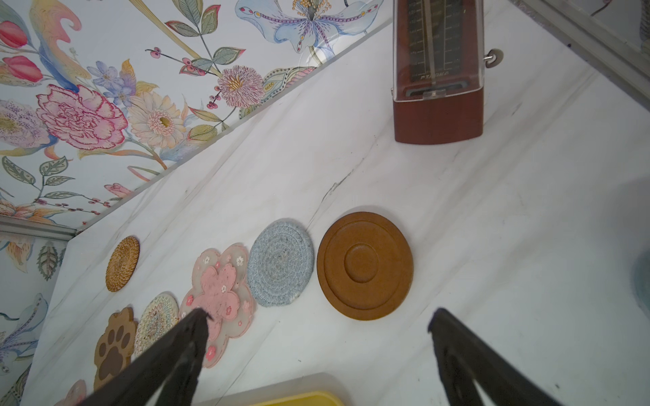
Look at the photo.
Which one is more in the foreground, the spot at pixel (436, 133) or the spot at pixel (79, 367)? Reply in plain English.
The spot at pixel (436, 133) is nearer the lens.
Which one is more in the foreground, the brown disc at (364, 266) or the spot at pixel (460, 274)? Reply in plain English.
The spot at pixel (460, 274) is nearer the lens.
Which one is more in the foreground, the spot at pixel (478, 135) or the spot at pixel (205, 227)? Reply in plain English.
The spot at pixel (478, 135) is nearer the lens.
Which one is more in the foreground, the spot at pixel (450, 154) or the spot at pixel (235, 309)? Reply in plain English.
The spot at pixel (450, 154) is nearer the lens.
